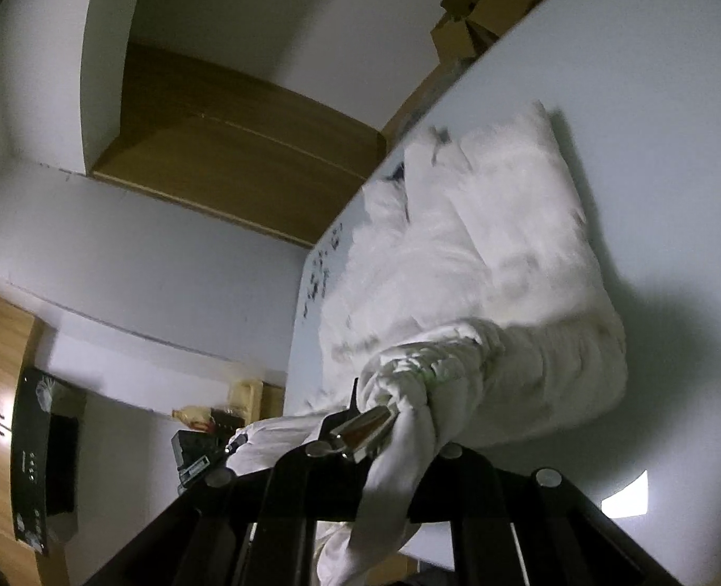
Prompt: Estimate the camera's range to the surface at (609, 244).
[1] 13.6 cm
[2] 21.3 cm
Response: 2

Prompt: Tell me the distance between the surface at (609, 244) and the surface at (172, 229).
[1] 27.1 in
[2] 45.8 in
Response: 2

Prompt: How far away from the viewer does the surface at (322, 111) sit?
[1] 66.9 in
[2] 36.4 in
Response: 1

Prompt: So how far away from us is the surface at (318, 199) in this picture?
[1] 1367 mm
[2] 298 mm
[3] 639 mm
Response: 1

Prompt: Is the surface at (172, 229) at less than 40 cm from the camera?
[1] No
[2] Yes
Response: 1

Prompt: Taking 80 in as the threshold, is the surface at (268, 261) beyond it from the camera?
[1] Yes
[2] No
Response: 2

